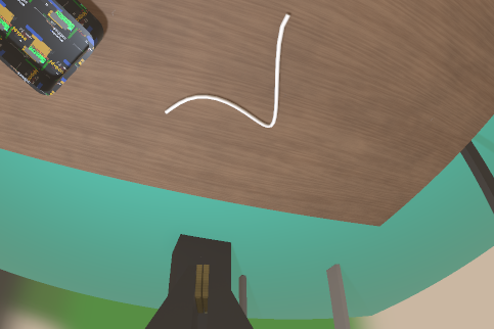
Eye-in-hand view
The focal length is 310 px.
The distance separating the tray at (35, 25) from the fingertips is 11 inches.
